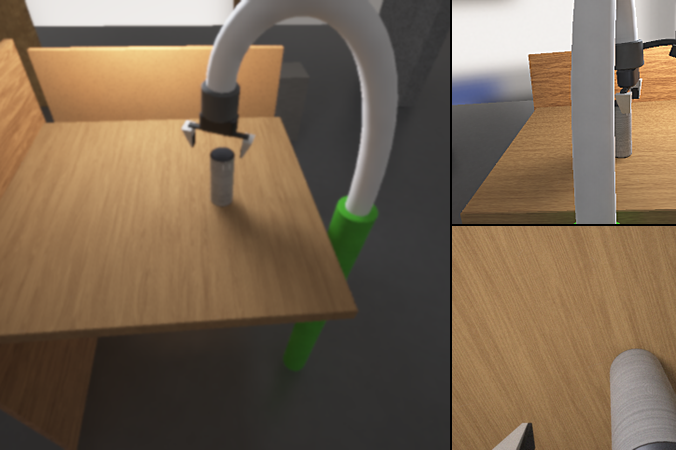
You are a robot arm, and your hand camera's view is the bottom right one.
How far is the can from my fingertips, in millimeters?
25 mm

